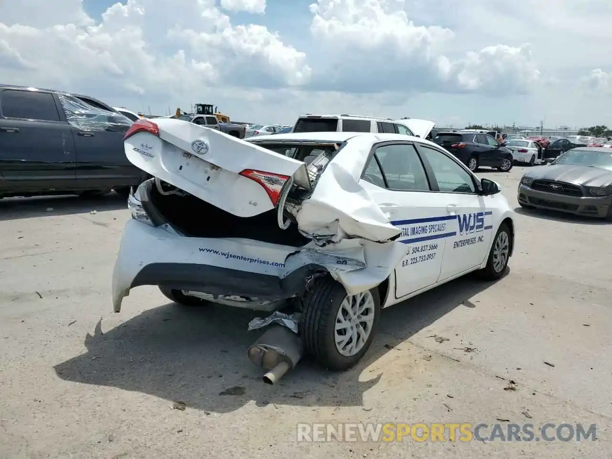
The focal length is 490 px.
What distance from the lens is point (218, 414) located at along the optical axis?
292cm

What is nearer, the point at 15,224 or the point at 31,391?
the point at 31,391

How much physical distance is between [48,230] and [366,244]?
18.8 ft

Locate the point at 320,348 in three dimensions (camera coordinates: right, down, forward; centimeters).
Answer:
(9, 79, 328)

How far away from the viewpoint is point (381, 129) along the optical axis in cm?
1267

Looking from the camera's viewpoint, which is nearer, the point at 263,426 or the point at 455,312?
the point at 263,426

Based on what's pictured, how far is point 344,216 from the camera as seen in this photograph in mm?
3111

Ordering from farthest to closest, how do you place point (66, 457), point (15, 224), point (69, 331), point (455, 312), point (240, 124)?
point (240, 124) → point (15, 224) → point (455, 312) → point (69, 331) → point (66, 457)

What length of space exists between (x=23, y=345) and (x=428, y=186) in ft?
11.6

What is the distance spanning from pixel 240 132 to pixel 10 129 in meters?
16.9

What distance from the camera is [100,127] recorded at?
877 centimetres

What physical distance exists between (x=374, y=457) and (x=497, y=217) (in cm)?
357

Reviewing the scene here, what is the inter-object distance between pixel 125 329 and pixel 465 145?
17480mm

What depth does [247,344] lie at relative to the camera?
3.87m

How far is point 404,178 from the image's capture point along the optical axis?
4.11 meters

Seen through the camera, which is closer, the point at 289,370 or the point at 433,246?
the point at 289,370

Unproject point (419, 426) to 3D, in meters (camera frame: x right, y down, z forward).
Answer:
(0.66, 1.16, 2.89)

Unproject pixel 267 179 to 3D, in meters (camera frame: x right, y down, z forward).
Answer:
(-0.24, -0.31, 3.02)

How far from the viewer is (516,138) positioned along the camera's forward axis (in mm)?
28891

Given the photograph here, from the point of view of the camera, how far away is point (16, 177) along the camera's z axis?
25.6 ft

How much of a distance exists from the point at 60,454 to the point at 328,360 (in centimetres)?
164

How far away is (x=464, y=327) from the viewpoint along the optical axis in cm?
436

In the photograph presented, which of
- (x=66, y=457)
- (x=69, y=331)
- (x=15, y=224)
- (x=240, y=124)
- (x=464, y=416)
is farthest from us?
(x=240, y=124)
